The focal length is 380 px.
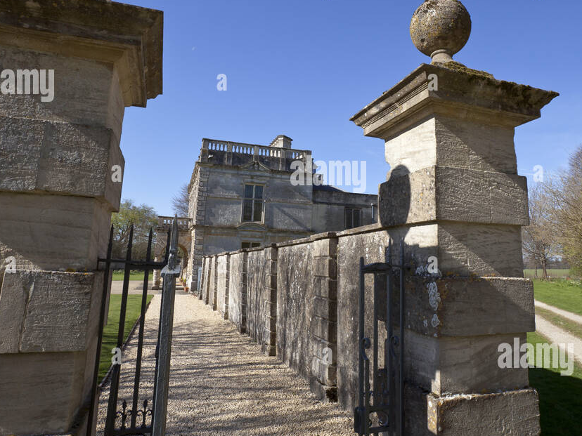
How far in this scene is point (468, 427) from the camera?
229 cm

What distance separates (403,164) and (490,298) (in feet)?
3.67

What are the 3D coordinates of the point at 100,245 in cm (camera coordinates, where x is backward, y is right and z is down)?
(-245, -113, 16)

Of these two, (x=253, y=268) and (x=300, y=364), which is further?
(x=253, y=268)

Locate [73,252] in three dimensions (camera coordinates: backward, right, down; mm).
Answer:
(-2130, -1114, 176)

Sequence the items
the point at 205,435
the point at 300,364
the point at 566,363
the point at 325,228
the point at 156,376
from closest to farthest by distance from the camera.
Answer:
the point at 156,376 → the point at 205,435 → the point at 300,364 → the point at 566,363 → the point at 325,228

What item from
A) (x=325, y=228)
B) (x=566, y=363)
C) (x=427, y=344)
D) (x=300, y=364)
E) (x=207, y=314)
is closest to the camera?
(x=427, y=344)

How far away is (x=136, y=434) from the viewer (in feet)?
7.48

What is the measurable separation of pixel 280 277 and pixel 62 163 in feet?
19.4

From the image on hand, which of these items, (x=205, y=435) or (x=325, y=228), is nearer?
(x=205, y=435)

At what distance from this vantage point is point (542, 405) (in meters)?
5.81

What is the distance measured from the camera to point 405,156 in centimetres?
283

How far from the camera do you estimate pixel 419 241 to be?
2.59 metres

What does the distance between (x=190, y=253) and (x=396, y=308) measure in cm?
2465

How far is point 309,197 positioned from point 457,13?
79.9 ft

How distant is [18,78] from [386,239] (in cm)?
259

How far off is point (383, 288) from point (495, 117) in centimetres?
160

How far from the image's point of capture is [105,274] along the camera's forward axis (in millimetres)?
2477

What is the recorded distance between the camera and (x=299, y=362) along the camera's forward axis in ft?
20.8

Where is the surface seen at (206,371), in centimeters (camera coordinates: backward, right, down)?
(-686, -140, 263)

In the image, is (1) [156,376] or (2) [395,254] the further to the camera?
(2) [395,254]

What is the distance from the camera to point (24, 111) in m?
2.19

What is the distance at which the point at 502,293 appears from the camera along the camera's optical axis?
2.45 m
